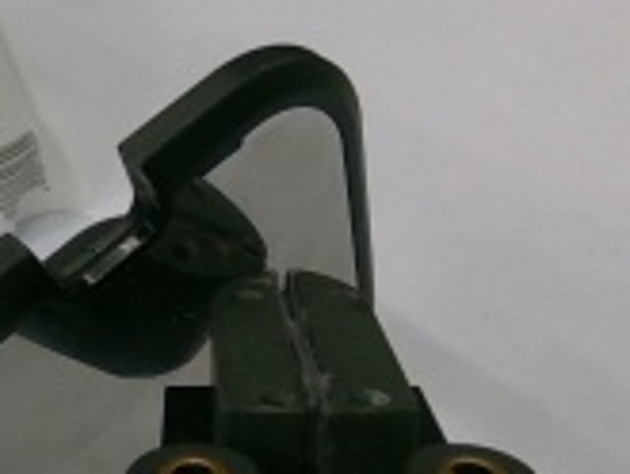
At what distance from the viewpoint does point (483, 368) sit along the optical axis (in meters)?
0.242

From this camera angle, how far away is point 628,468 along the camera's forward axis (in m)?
0.214

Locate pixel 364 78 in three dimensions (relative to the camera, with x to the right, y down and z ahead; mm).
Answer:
(19, -64, 351)

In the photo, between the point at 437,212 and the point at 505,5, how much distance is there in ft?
0.393

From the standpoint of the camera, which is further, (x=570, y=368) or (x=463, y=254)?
(x=463, y=254)

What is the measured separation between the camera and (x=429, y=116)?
325 mm

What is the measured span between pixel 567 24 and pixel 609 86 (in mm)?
43

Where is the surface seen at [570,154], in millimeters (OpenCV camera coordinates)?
(85, -27, 295)

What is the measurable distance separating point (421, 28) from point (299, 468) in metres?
0.308

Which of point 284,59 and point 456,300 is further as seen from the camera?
point 456,300

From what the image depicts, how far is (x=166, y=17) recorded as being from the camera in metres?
0.424

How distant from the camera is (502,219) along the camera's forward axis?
281 millimetres

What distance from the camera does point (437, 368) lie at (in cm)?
24.6

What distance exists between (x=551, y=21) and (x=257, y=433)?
0.995 ft

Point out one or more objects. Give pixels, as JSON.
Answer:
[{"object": "lid", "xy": [89, 315]}]

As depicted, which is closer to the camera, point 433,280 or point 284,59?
point 284,59

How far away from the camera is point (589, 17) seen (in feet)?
1.130

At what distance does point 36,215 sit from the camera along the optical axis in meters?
0.325
